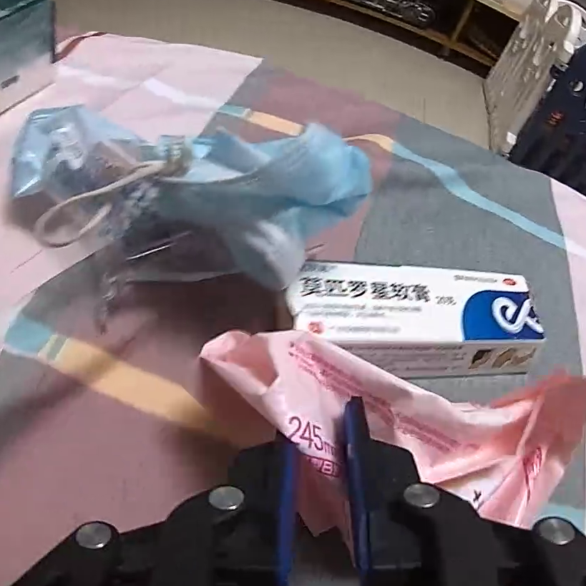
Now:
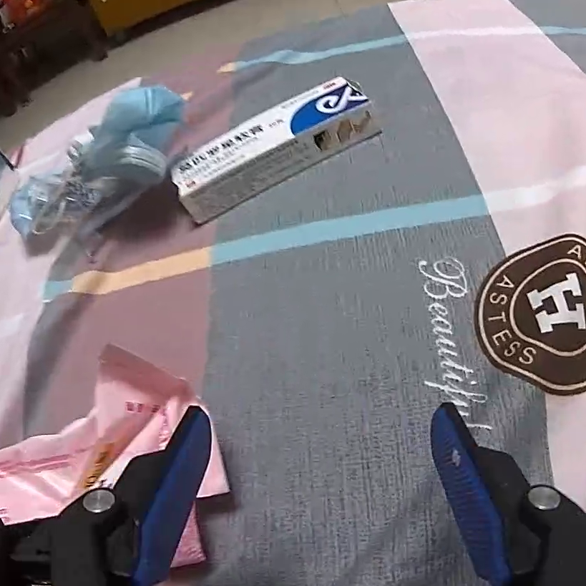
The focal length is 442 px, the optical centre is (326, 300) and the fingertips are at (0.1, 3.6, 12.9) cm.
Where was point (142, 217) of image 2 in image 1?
[203, 301]
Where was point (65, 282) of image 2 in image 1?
[49, 334]
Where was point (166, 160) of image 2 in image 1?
[299, 264]
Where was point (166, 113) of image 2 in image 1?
[346, 202]
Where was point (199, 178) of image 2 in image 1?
[330, 326]
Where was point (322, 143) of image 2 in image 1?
[477, 360]
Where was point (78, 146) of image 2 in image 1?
[186, 155]
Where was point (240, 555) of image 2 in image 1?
out of view
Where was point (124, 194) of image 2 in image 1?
[205, 265]
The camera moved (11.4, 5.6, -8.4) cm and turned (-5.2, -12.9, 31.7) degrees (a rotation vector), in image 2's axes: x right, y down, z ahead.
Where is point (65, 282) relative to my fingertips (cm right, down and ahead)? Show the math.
Match in image 1: (49, 334)
Lens distortion: too large to triangulate
Depth by eye ~ 24.8 cm
Right of the camera ~ -16.7 cm
Down from the camera ~ -1.2 cm
From the fingertips = (right, down, depth) - fingertips = (-16.7, -1.2, 24.8) - (0.1, 3.6, 12.9) = (-16.8, -4.8, 11.9) cm
Between the fingers? no
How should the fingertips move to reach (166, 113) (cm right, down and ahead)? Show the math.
Match in image 1: (346, 202)
Lens distortion: too large to triangulate
Depth by eye ~ 23.7 cm
Right of the camera ~ -9.6 cm
Down from the camera ~ -11.3 cm
From the fingertips = (right, down, depth) - fingertips = (-9.6, -11.3, 23.7) - (0.1, 3.6, 12.9) = (-9.7, -14.9, 10.8) cm
Between the fingers? no
